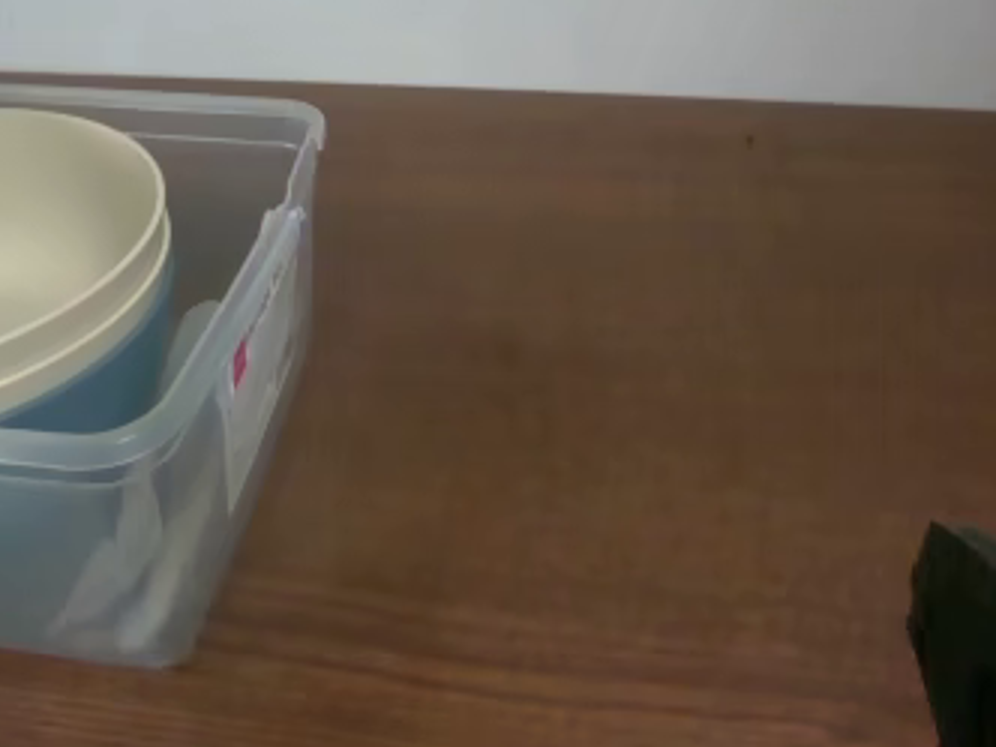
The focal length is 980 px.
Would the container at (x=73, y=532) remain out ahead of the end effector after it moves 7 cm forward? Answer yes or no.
yes
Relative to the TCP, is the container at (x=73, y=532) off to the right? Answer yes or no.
no
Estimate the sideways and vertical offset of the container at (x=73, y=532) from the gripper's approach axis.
left by 7.9 cm, down by 9.4 cm
